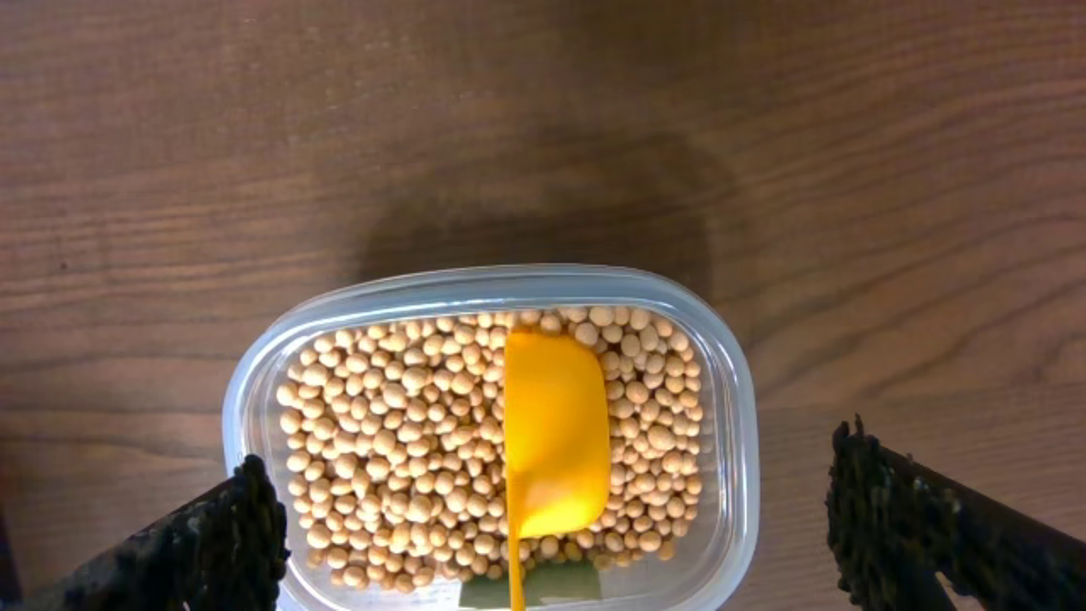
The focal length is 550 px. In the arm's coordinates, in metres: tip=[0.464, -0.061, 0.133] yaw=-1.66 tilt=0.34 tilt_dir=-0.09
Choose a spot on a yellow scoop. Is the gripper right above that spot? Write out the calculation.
Yellow scoop: pixel (555, 399)
Going straight down, the gripper lands at: (538, 399)
Gap right in the picture ~ 0.005 m
Gap up in the picture ~ -0.001 m
Picture right, in the arm's axes = (cos(yaw), sin(yaw)) = (cos(-1.66), sin(-1.66)) = (-0.089, -0.996)
Picture up, in the arm's axes = (-sin(yaw), cos(yaw)) = (0.996, -0.089)
Move = gap right * picture right + gap up * picture up = 0.005 * (-0.089, -0.996) + (-0.001) * (0.996, -0.089) = (-0.001, -0.005) m
New position = tip + move = (0.464, -0.061) + (-0.001, -0.005) = (0.463, -0.066) m
Distance to move = sqrt((-0.001)**2 + (-0.005)**2) = 0.005 m
Lined up (within 0.02 m)? 0.005 < 0.02, so yes
